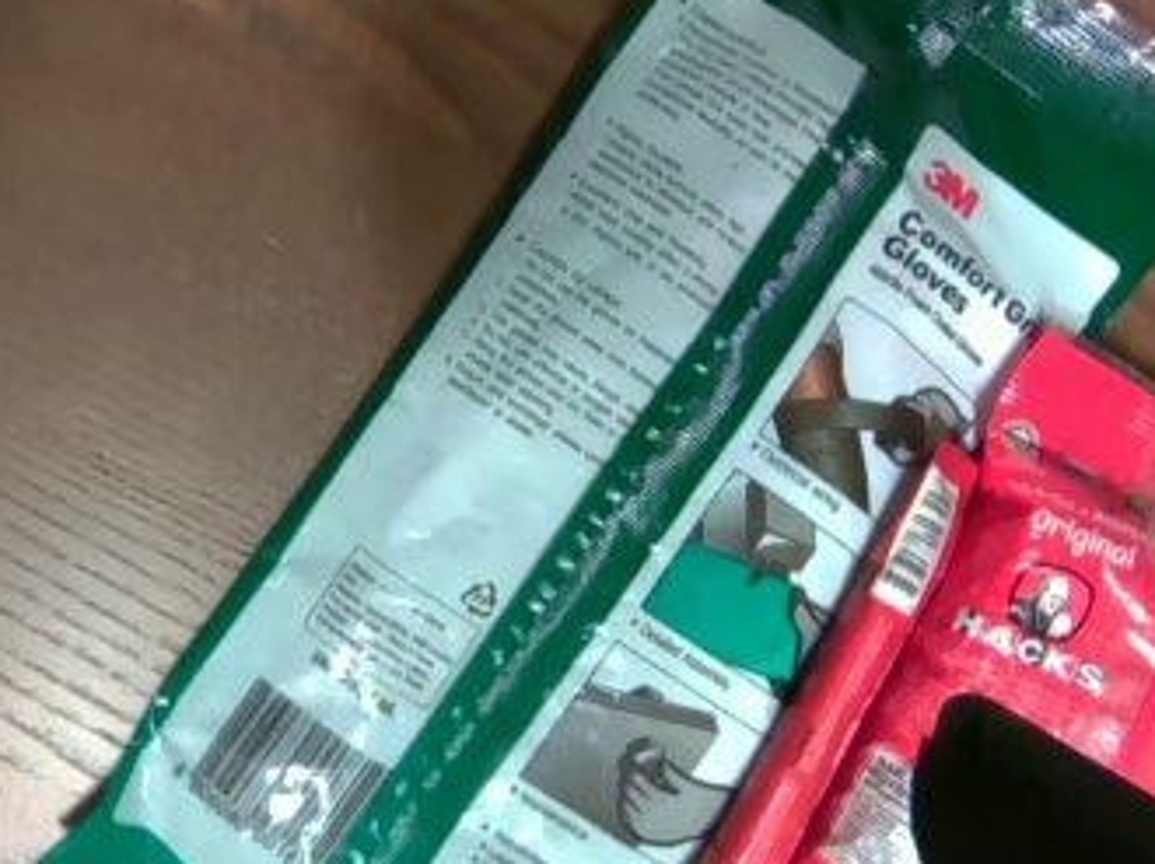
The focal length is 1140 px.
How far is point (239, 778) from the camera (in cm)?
25.7
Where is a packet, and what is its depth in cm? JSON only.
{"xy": [876, 162], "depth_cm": 26.3}
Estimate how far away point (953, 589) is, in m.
0.26
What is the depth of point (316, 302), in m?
0.27
